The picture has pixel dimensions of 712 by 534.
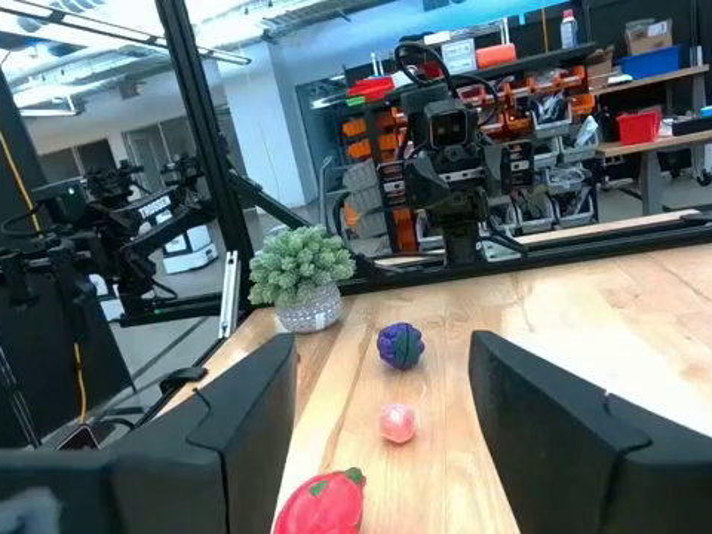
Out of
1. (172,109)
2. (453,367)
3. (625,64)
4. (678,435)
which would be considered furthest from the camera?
(172,109)

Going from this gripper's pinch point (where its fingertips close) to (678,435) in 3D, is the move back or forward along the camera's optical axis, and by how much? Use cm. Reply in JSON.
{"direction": "back", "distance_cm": 4.7}

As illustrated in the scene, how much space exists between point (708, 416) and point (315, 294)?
423 mm

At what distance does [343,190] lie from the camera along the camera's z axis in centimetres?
318.8

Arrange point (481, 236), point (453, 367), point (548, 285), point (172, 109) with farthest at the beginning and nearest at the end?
1. point (172, 109)
2. point (481, 236)
3. point (548, 285)
4. point (453, 367)

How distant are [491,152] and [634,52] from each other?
439.2 centimetres

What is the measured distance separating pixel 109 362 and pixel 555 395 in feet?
9.751

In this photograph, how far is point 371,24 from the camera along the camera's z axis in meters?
4.833

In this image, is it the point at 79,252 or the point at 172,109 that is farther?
the point at 172,109

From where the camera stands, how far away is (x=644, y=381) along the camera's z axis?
0.412m

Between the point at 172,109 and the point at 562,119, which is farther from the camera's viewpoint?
the point at 172,109

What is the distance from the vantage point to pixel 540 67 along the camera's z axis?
209.7 centimetres

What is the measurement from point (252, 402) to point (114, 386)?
9.836 ft

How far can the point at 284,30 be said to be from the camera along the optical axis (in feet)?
16.212

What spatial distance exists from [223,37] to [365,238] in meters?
3.106

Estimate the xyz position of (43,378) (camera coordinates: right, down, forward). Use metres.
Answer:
(-1.578, 0.566, 2.342)

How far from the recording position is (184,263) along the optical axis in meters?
5.262

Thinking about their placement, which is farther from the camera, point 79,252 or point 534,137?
point 534,137

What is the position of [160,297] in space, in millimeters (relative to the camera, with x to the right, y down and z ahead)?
(-378, 59, 915)

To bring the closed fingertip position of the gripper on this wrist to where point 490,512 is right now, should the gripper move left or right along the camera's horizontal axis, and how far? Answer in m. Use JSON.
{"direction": "right", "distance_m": 0.081}

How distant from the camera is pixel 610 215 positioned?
3463mm

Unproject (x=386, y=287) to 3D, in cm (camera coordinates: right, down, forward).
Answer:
(4.8, 3.2, 77.7)

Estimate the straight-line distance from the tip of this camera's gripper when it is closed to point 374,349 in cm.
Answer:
47.8

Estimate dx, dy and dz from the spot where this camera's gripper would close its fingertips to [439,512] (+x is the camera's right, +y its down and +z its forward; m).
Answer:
(0.050, 0.145, 0.213)

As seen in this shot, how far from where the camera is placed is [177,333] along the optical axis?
343.7 cm

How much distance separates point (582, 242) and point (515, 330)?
0.290m

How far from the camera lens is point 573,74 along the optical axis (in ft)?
6.811
